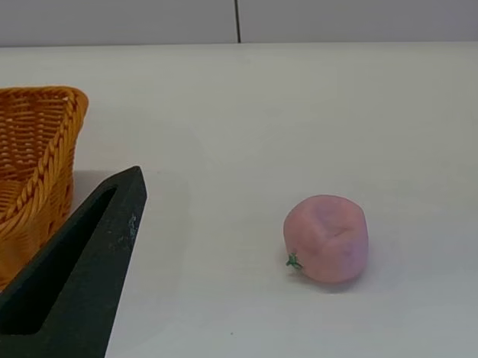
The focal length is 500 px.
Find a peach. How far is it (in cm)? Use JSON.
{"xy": [324, 227], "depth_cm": 37.4}
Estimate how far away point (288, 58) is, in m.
0.686
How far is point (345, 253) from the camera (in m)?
0.372
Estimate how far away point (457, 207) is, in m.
0.454
